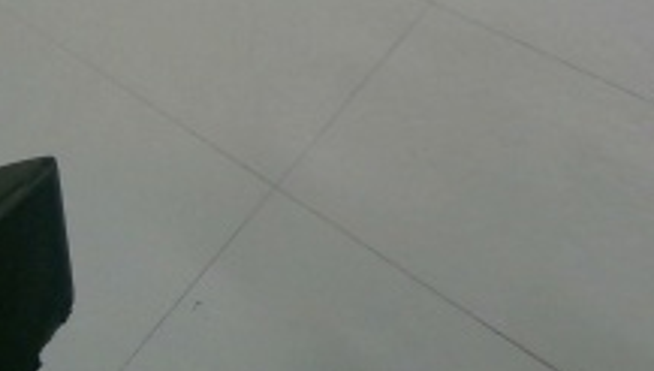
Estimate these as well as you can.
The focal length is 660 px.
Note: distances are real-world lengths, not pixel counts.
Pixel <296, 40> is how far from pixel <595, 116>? About 108 mm.
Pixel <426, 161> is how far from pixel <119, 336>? About 109 mm.
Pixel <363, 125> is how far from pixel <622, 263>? About 91 mm.
